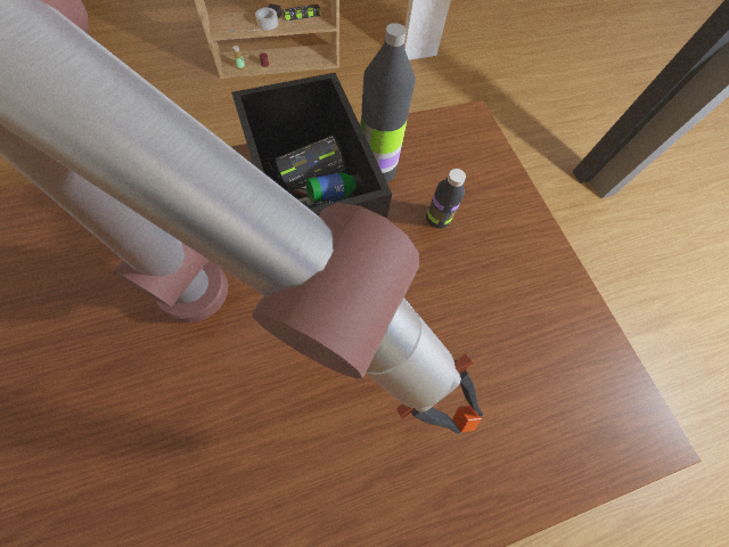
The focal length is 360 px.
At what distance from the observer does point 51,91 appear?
0.18 metres

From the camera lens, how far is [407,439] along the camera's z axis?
592 millimetres

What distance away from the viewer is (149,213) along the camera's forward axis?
22.0 cm

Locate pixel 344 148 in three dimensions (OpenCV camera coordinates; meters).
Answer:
(-0.042, -0.261, 0.745)

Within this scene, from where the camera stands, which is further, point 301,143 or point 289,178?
point 301,143

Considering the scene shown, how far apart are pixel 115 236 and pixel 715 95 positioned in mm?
1871

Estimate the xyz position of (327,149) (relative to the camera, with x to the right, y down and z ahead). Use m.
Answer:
(-0.067, -0.223, 0.643)

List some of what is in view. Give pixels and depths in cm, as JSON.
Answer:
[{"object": "cube", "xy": [466, 418], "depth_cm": 42.7}, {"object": "can", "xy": [310, 163], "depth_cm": 64.4}, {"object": "bottle", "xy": [332, 187], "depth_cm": 62.8}]

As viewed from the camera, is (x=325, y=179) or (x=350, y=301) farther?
(x=325, y=179)

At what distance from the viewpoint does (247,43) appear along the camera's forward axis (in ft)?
7.10

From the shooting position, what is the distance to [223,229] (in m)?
0.22

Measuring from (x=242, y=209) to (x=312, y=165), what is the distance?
0.45 m

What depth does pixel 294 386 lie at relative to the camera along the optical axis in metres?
0.61

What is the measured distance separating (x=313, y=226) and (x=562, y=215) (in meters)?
1.87

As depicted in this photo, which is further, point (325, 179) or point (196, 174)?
point (325, 179)

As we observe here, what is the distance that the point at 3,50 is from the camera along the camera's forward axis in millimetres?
177

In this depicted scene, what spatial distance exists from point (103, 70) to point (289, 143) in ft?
2.04

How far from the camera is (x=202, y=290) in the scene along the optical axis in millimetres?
624
